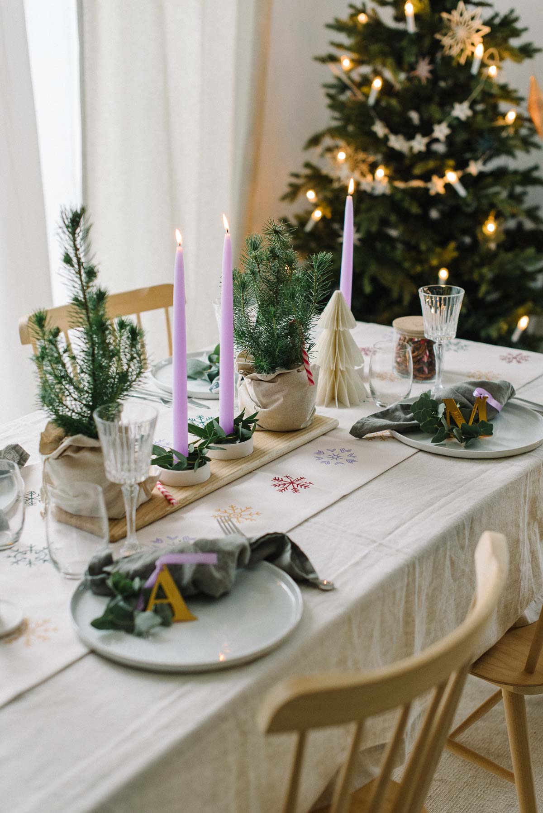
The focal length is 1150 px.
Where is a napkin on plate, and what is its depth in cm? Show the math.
Position in the image: (207, 572)
Edges: (86, 572), (306, 556)
Size in the image = sqrt((306 - 86)^2 + (572 - 556)^2) = 221 px
True size ≈ 25.5 cm
Distance from the camera = focal length * true size / size in the image = 1150 * 25.5 / 221 = 132.7 cm
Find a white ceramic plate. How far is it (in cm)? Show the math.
Position in the image: (210, 633)
Edges: (88, 645), (301, 611)
Size in the image = sqrt((301 - 88)^2 + (645 - 611)^2) = 216 px
True size ≈ 23.7 cm
Distance from the camera = focal length * true size / size in the image = 1150 * 23.7 / 216 = 126.2 cm
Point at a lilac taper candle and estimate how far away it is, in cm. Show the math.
Position in the image: (180, 355)
Edges: (177, 229), (182, 453)
Size in the image = sqrt((182 - 177)^2 + (453 - 229)^2) = 224 px
True size ≈ 30.1 cm
Distance from the camera = focal length * true size / size in the image = 1150 * 30.1 / 224 = 154.5 cm
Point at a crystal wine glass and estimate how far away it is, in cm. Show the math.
Position in the image: (127, 454)
Edges: (124, 403), (132, 553)
Size in the image = sqrt((132 - 124)^2 + (553 - 403)^2) = 150 px
True size ≈ 17.6 cm
Distance from the camera = focal length * true size / size in the image = 1150 * 17.6 / 150 = 134.9 cm
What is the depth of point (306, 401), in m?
1.760
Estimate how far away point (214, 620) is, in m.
1.278
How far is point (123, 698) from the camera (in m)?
1.179
